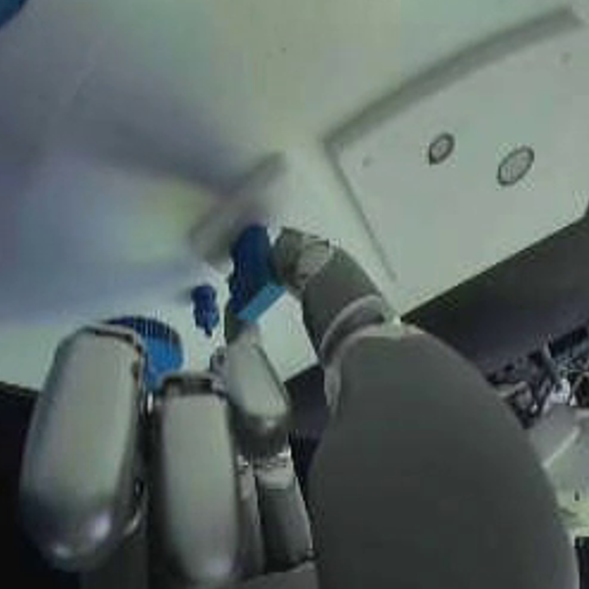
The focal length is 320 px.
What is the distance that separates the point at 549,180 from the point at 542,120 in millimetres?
50

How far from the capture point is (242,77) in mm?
98

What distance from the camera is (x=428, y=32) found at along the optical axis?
0.314 ft

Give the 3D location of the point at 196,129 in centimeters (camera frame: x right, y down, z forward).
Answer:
(-3.4, -4.6, 10.6)

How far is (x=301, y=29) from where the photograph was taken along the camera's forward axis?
9.1 cm

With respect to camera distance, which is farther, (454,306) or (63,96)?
(454,306)

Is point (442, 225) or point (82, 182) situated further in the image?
point (442, 225)

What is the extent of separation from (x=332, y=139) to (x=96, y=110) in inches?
3.25

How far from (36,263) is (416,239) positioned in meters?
0.189

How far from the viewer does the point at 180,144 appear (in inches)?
4.25

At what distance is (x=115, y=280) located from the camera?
0.145m

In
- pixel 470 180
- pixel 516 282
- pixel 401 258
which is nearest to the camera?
pixel 470 180

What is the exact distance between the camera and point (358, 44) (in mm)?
97

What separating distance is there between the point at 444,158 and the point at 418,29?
4.9 centimetres

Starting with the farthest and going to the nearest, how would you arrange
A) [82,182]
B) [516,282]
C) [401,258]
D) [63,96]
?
1. [516,282]
2. [401,258]
3. [82,182]
4. [63,96]

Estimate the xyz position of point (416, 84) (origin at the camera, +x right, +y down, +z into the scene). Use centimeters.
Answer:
(4.4, -6.5, 10.9)

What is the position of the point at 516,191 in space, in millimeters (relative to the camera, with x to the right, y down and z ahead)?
(122, -52, 155)

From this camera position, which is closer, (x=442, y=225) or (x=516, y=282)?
(x=442, y=225)

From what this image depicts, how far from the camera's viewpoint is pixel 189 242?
143 mm

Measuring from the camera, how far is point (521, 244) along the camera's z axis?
0.206 metres

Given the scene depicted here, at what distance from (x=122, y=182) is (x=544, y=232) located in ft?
0.873

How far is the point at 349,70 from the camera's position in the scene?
10.3 centimetres

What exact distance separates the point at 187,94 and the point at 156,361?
119mm
